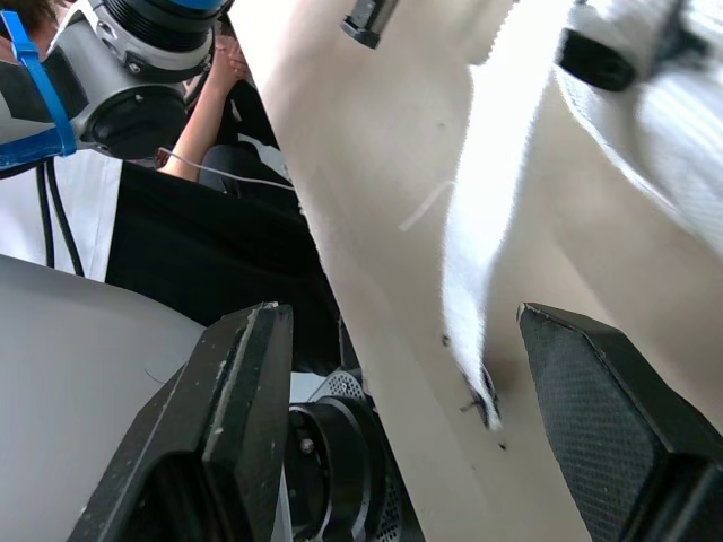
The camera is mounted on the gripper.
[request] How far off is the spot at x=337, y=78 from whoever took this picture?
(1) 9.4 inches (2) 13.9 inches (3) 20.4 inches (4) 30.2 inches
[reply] 1
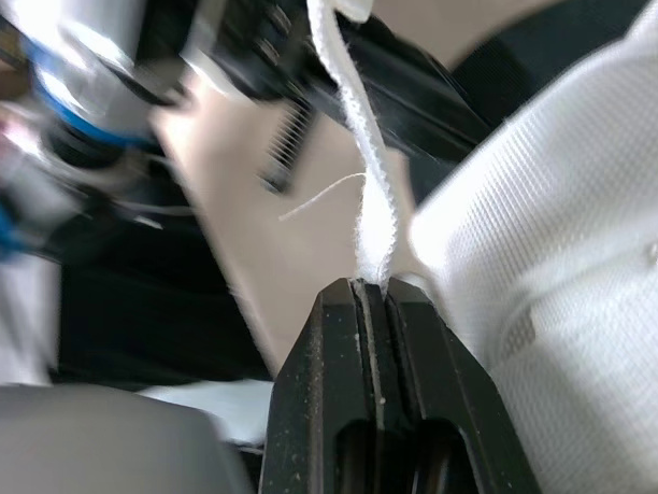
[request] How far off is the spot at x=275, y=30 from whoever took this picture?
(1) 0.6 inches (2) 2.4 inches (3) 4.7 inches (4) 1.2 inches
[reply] 3
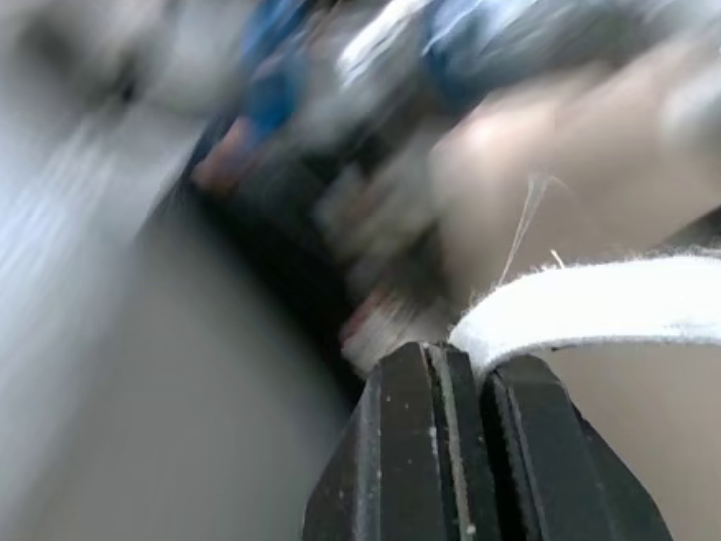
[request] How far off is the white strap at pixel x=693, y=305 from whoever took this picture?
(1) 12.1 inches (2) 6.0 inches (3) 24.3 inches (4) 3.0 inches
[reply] 4
